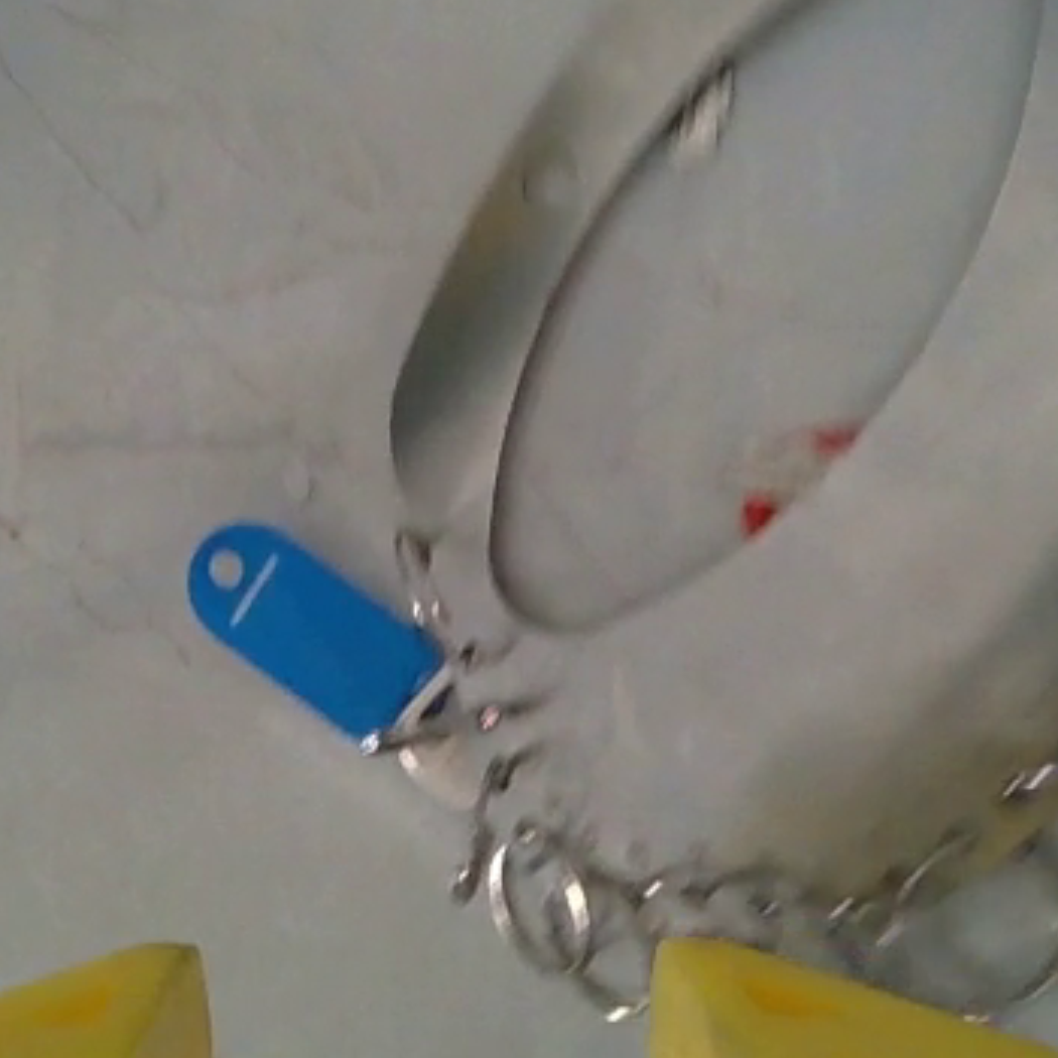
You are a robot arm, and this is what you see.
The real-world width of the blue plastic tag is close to 0.021 m.
